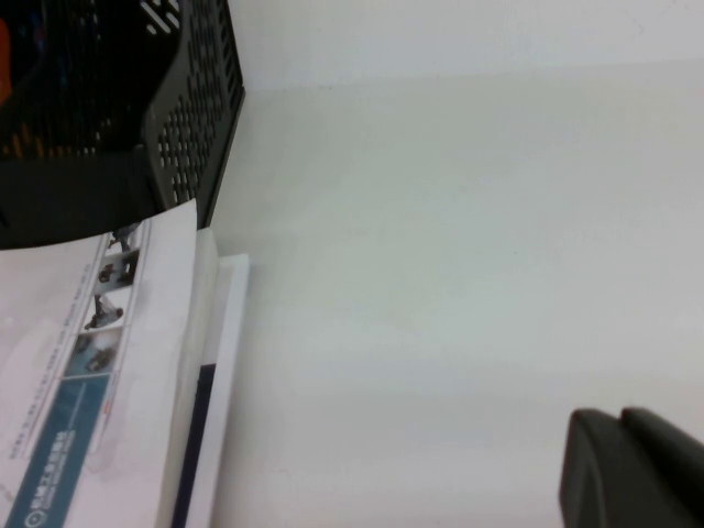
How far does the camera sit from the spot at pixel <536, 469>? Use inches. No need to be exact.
roughly 11 inches
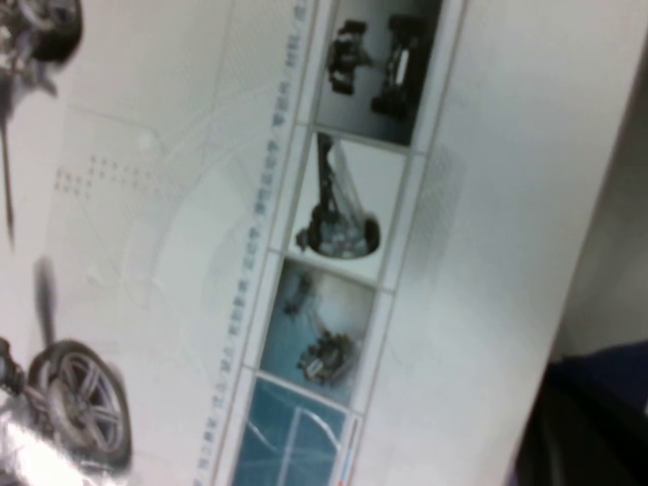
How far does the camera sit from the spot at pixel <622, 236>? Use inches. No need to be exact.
roughly 5 inches
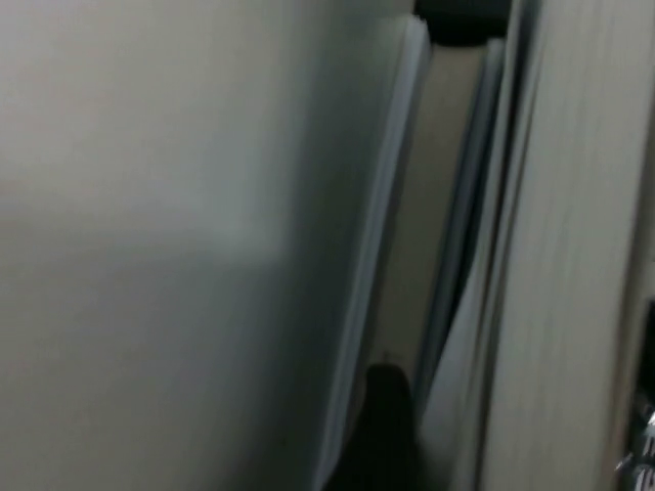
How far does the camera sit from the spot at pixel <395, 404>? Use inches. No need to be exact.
roughly 4 inches
